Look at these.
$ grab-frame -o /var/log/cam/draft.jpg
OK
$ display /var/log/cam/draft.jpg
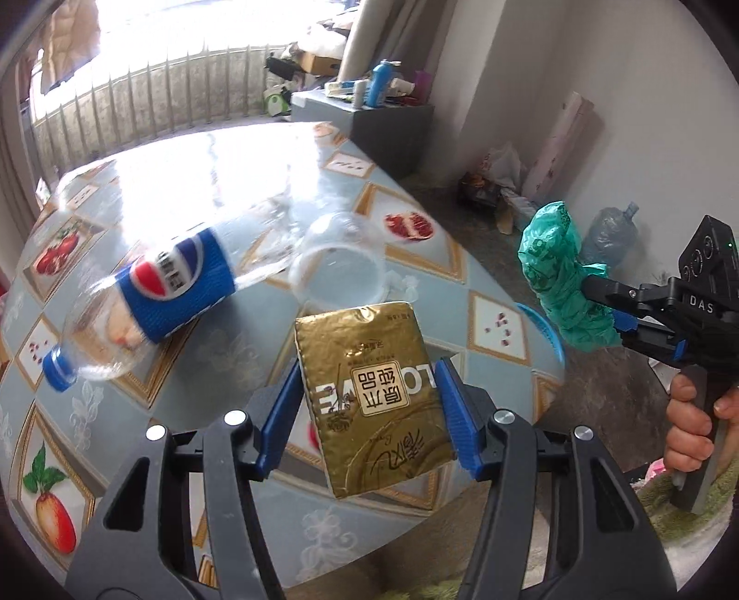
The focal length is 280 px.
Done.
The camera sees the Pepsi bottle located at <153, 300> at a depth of 13.6 cm.
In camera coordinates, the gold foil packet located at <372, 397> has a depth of 9.8 cm.
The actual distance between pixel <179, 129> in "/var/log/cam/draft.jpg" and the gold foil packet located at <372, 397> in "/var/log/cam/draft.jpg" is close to 237.5 cm.
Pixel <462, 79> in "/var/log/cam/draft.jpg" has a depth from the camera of 100.3 cm.
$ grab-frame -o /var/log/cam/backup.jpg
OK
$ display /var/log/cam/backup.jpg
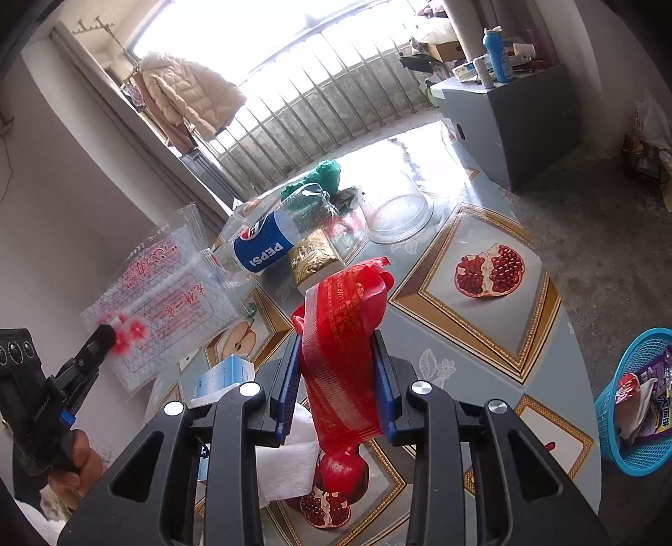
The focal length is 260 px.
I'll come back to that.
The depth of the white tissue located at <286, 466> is 15.5 cm.
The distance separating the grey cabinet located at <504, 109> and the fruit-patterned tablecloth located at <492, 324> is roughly 81.9 cm.
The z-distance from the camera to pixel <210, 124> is 144.7 cm.
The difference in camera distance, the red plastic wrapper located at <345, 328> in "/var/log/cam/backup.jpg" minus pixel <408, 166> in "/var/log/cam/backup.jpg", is -23.9 cm.
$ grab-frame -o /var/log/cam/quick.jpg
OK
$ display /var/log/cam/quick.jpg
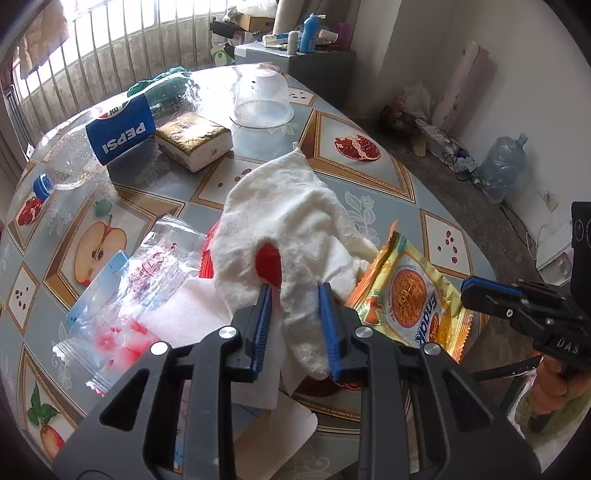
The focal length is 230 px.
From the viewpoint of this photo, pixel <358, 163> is 23.1 cm away.
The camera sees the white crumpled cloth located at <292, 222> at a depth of 13.8 cm.
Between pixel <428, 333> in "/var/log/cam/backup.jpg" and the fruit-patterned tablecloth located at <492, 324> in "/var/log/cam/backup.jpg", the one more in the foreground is the fruit-patterned tablecloth located at <492, 324> in "/var/log/cam/backup.jpg".
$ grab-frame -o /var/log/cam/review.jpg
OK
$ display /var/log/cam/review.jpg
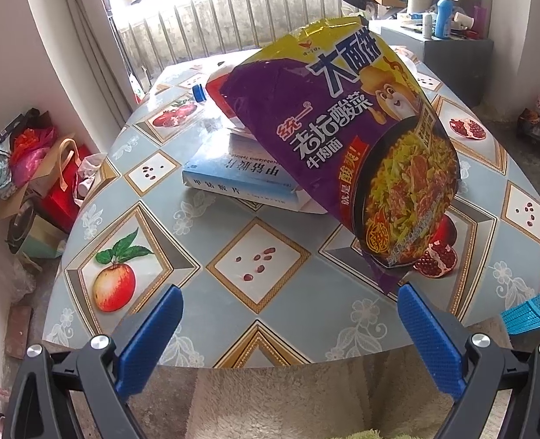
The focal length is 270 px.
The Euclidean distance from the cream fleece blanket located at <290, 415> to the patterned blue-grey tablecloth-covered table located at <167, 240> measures 20.0 cm.
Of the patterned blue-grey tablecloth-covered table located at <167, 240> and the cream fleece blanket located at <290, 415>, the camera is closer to the cream fleece blanket.
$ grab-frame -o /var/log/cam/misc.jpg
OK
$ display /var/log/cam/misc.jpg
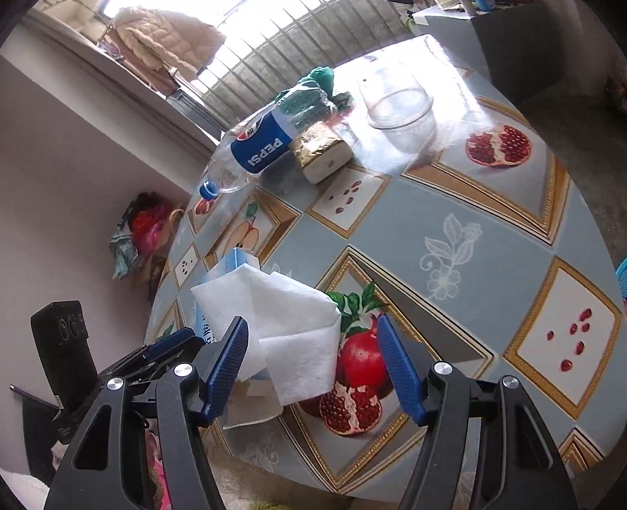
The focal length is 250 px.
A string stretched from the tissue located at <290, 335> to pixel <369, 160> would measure 17.4 cm.
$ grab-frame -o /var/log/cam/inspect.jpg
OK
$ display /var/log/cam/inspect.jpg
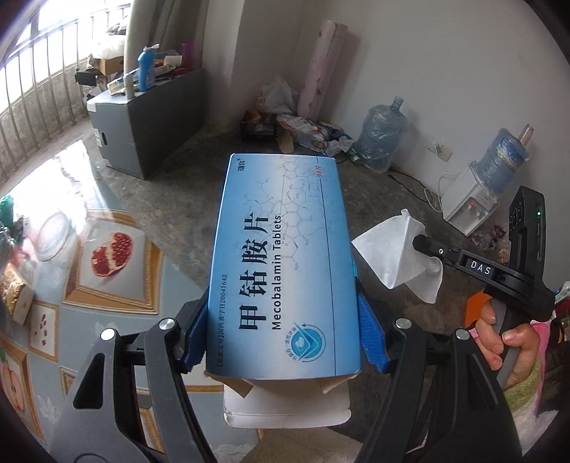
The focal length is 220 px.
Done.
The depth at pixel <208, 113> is 117.3 cm.
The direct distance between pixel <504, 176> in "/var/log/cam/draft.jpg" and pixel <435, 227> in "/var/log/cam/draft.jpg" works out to 134.8 cm.
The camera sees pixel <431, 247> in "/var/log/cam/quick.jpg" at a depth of 18.5 cm.
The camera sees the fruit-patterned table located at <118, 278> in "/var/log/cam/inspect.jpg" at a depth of 17.3 cm.
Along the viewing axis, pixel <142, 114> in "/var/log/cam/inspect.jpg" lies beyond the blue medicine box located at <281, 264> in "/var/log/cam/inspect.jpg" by 55.7 cm.
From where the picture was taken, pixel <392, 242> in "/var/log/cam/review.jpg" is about 18.4 cm away.
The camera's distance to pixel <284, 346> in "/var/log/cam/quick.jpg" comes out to 10.5 cm.
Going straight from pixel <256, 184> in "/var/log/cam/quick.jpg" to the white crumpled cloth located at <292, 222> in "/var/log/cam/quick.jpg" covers 3.8 cm.
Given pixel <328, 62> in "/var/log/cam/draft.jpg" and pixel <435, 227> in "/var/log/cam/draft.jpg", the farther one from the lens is pixel <328, 62> in "/var/log/cam/draft.jpg".
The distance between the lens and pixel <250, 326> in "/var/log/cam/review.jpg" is 19.6 cm.
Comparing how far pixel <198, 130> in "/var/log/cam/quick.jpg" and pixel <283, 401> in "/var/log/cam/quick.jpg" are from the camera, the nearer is pixel <283, 401> in "/var/log/cam/quick.jpg".
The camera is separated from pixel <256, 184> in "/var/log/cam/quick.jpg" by 15.0 cm.
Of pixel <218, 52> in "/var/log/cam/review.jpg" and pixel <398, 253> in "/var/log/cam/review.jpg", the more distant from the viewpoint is pixel <218, 52> in "/var/log/cam/review.jpg".
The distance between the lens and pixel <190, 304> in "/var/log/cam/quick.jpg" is 10.1 cm.
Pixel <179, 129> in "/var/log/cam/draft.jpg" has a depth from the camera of 149.3 cm.
